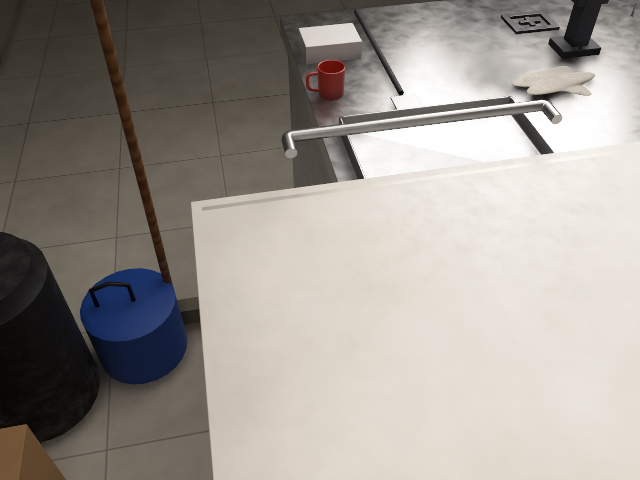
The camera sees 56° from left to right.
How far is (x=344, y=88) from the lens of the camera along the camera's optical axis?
1820 mm

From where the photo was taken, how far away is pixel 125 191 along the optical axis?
2900 millimetres

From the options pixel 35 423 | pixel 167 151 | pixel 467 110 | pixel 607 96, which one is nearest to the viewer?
pixel 467 110

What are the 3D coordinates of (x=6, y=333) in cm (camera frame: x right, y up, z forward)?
(-84.2, -25.1, 163.0)

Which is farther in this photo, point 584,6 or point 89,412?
point 89,412

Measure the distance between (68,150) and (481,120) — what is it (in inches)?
89.28

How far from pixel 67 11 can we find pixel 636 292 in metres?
4.297

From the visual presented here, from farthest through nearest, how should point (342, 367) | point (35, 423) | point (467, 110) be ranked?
point (35, 423) → point (467, 110) → point (342, 367)

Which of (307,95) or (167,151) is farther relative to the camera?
(167,151)

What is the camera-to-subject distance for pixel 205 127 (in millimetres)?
3268

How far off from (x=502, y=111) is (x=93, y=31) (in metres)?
3.479

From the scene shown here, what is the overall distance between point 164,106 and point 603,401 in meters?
2.979

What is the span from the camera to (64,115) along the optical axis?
11.002ft

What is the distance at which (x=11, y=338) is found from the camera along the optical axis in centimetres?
165.1

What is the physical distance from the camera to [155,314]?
202.8cm

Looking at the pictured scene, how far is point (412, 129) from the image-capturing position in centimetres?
165.7

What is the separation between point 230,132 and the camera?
323.4cm

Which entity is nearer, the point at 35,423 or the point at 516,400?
the point at 516,400

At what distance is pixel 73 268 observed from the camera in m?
2.553

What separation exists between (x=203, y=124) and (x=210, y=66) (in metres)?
0.617

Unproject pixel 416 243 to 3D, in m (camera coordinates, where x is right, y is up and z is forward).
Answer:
(0.185, -0.007, 1.167)

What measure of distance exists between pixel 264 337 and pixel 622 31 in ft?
5.806

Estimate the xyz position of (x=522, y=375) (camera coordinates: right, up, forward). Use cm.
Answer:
(32.0, -21.4, 96.0)
